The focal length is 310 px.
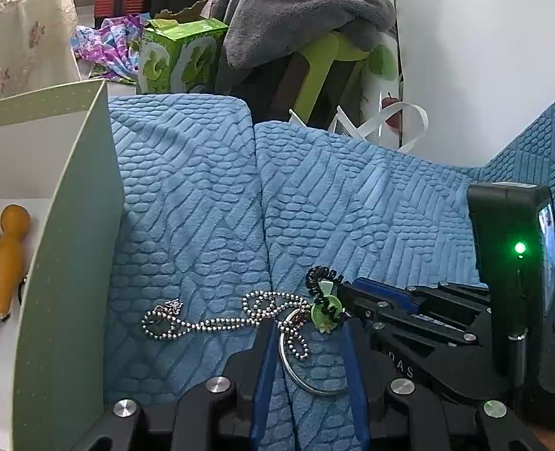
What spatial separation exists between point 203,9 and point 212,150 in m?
0.61

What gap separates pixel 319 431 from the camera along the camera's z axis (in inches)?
6.56

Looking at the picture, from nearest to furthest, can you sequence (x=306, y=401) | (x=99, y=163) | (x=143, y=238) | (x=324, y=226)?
(x=99, y=163) < (x=306, y=401) < (x=143, y=238) < (x=324, y=226)

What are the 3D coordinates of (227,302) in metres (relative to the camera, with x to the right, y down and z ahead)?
(-0.034, 0.051, 0.202)

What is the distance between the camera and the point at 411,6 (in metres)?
0.62

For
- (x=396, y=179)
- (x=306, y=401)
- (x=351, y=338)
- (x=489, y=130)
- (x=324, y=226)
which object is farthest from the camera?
(x=489, y=130)

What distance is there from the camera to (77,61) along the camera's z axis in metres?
0.93

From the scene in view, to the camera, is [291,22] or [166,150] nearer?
[166,150]

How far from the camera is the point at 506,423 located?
1.85 inches

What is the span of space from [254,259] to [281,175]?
91 mm

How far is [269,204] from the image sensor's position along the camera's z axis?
0.26 metres

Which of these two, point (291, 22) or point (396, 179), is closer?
point (396, 179)

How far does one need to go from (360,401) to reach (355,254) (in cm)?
19.5

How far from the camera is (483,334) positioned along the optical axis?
0.13 meters

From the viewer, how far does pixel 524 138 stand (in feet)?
1.10

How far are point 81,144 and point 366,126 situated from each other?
57.3cm

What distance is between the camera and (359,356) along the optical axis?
0.290ft

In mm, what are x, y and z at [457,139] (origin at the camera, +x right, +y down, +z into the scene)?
(370, -189, 554)

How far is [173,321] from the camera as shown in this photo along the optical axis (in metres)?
0.18

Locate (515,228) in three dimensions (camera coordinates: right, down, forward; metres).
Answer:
(0.086, -0.001, 0.088)

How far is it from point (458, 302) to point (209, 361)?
0.536 feet

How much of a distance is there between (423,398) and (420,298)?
0.14 m

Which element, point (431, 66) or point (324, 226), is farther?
point (431, 66)
